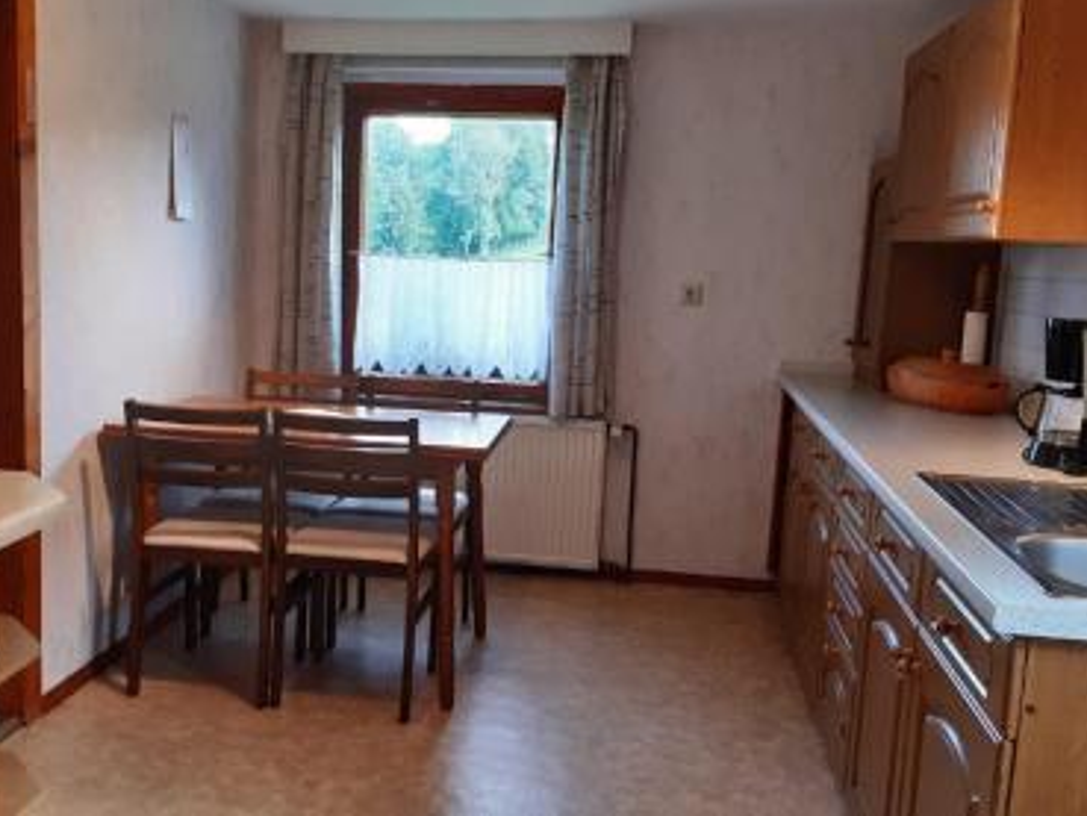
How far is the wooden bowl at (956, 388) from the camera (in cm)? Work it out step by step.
Edges: (885, 372), (1011, 395)
True span ≈ 37.2 cm
Span in the image = √((1011 − 885)² + (395 − 372)²) = 128 px
Focal length ≈ 1140 px
Distance from the camera = focal length × true span / span in the image = 1140 × 37.2 / 128 = 331.3 cm
